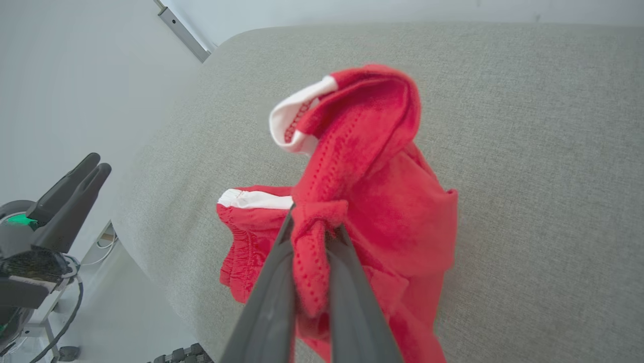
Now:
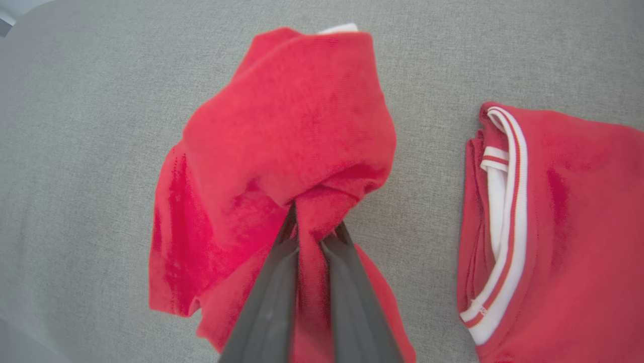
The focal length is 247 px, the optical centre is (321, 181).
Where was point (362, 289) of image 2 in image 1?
on the gripper
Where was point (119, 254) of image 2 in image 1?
hidden
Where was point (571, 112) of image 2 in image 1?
out of view
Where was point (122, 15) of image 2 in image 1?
[330, 42]
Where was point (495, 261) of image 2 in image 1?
out of view
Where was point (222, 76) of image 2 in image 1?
[445, 101]
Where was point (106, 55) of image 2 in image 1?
[315, 72]
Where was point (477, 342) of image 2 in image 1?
out of view
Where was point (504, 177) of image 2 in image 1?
out of view
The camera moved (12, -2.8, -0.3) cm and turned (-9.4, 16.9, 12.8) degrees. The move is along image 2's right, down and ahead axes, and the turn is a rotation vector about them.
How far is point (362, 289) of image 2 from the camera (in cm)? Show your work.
Match in image 1: it moves with the camera, so can't triangulate
Depth by eye ~ 6.2 cm
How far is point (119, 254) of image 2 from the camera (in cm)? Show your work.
Match in image 1: hidden, so can't triangulate
Depth by eye ~ 22.1 cm
